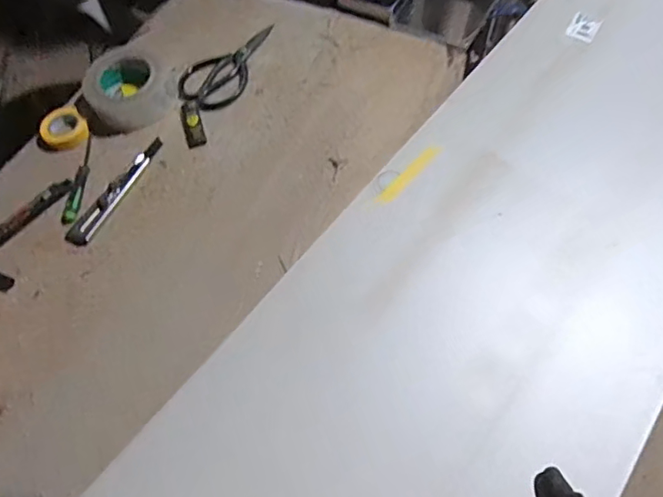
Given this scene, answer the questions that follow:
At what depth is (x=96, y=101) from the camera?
756 millimetres

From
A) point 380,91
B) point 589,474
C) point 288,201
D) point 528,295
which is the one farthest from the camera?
point 380,91

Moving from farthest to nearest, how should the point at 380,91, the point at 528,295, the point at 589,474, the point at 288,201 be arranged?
the point at 380,91
the point at 288,201
the point at 528,295
the point at 589,474

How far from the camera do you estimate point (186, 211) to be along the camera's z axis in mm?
692

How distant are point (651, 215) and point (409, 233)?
0.298m

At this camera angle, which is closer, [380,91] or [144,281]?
[144,281]

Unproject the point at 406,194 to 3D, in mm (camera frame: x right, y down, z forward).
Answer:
(91, -66, 655)

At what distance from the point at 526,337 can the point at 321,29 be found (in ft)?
1.841

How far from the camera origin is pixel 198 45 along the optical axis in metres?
0.850

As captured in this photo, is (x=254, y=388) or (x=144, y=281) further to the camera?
(x=144, y=281)

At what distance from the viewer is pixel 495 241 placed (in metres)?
0.632

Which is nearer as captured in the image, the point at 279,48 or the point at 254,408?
the point at 254,408

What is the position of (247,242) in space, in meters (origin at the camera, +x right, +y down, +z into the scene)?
(-0.104, -0.007, 0.663)

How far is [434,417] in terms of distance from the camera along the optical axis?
21.48 inches

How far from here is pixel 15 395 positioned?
578 millimetres

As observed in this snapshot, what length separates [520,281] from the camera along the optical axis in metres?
0.611

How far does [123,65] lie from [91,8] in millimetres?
313

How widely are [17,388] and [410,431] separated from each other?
0.422 meters

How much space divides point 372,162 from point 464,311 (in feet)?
0.791

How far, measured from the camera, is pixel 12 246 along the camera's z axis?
679 millimetres

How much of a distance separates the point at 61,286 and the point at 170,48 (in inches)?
16.50

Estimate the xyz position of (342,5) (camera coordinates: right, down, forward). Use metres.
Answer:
(0.018, -0.391, 0.867)

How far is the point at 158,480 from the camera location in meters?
0.498
